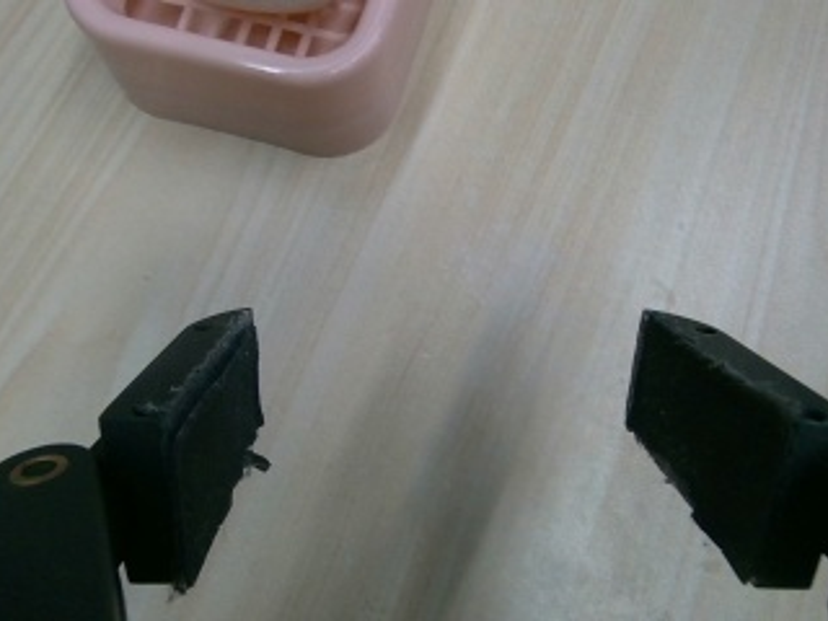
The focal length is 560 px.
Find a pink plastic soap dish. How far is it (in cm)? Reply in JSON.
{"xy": [291, 81], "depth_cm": 13.3}
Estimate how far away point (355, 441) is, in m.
0.145
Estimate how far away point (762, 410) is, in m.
0.070
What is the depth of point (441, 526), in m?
0.140
